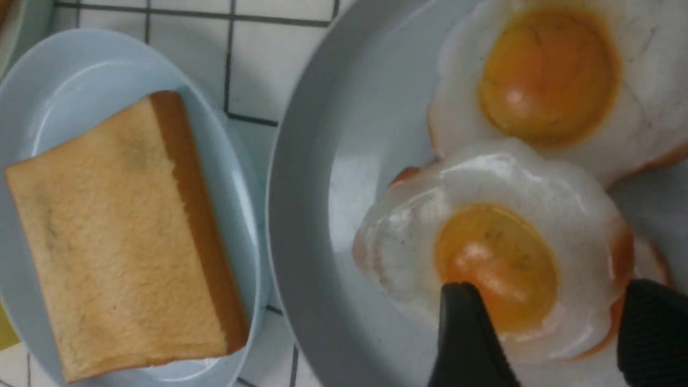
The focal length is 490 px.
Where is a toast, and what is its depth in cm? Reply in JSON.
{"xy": [140, 292], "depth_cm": 22.3}
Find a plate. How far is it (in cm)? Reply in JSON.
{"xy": [89, 70], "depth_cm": 23.8}
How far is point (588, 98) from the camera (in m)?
0.139
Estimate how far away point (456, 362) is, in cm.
8.7
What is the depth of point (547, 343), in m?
0.148
